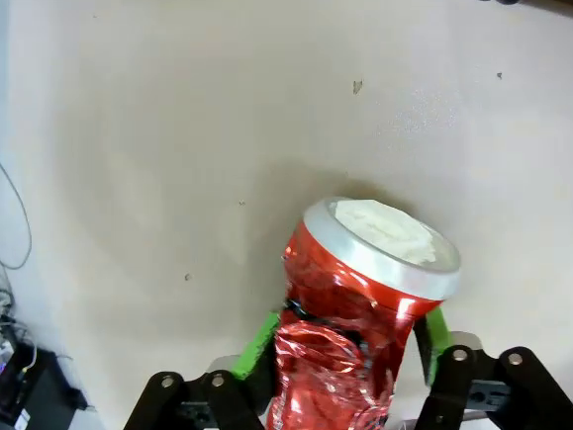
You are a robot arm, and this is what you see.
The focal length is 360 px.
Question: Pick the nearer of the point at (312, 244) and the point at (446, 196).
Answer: point at (312, 244)

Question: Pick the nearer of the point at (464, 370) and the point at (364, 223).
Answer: point at (464, 370)

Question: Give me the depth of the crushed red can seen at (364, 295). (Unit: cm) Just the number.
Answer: 9.7

